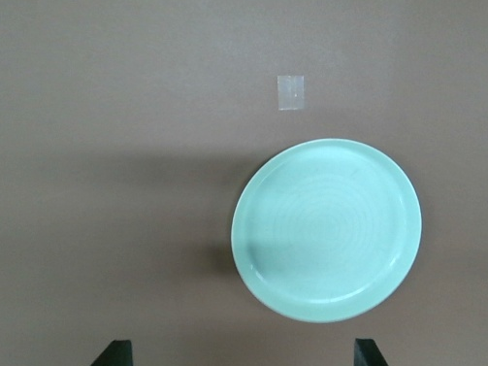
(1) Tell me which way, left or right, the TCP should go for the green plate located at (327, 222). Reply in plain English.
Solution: Right.
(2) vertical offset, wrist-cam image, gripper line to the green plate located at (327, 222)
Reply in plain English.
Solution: A correction of 2.7 cm up.
